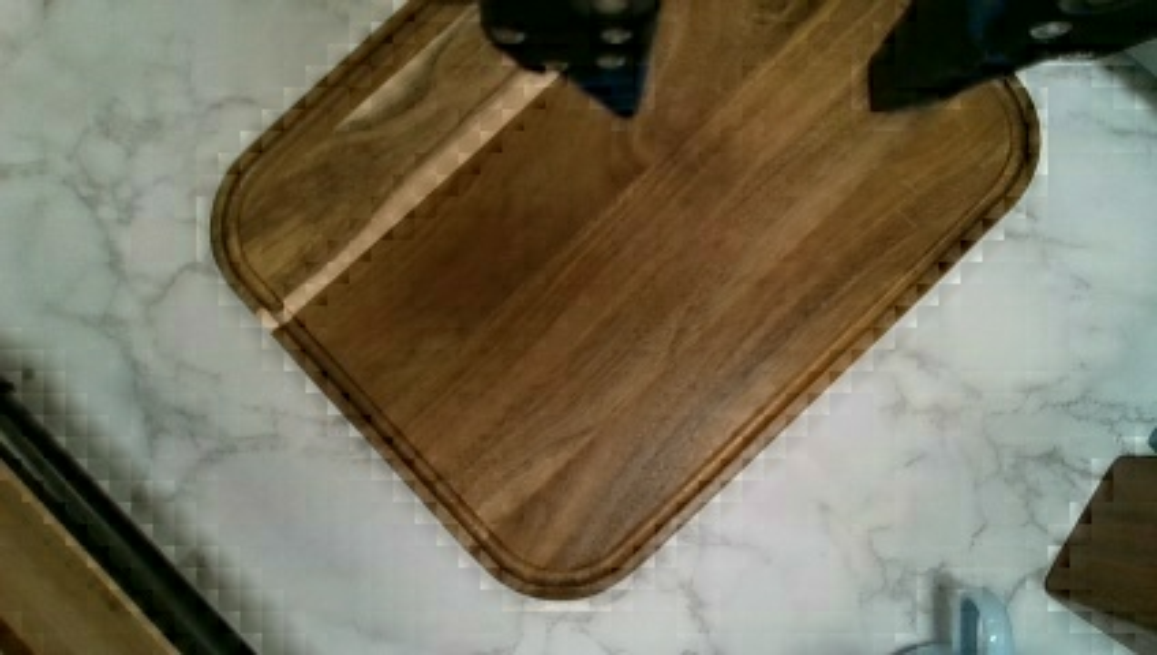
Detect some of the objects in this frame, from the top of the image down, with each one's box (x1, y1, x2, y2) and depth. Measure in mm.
- wooden cutting board: [213, 0, 1037, 598]; 448 mm
- wooden tray with black edge: [0, 377, 254, 655]; 406 mm
- dark brown wooden block: [1045, 456, 1157, 652]; 389 mm
- wooden cutting board: [0, 461, 177, 655]; 382 mm

